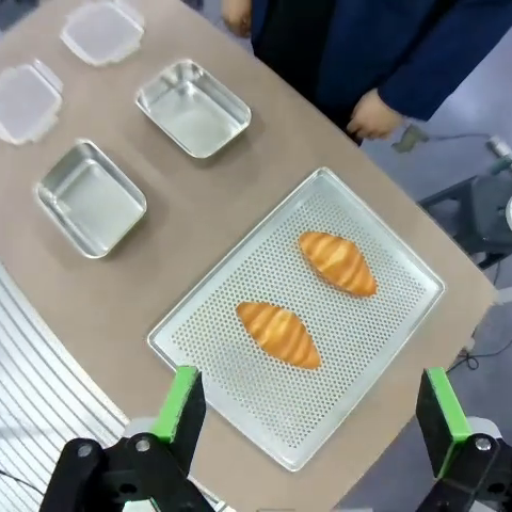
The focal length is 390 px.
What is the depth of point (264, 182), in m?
0.63
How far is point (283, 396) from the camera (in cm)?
56.8
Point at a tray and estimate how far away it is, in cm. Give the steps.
Position in the image: (381, 319)
Opposite edges: (215, 410), (391, 231)
Span in the image = √((391 − 215)² + (410 − 231)²) = 251 px
True span ≈ 41.0 cm
Distance from the camera = focal length × true span ÷ span in the image = 390 × 41.0 ÷ 251 = 63.7 cm
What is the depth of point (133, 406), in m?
0.52
